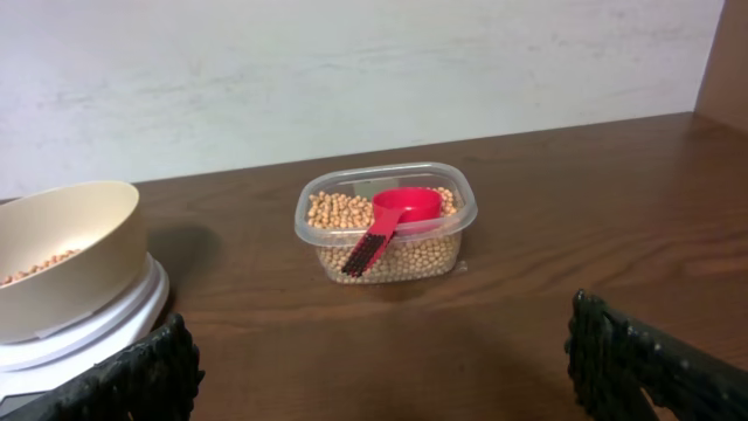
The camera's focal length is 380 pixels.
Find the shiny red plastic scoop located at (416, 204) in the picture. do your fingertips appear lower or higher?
Lower.

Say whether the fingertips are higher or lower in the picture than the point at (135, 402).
Higher.

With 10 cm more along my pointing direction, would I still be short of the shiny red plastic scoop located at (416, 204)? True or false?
True.

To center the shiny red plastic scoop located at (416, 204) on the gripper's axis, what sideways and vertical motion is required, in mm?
Right 43 mm; down 78 mm.

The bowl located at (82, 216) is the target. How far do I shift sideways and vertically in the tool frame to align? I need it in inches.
Left 11.5 in; down 3.7 in.

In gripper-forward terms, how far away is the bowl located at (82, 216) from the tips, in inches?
~10.5 in.

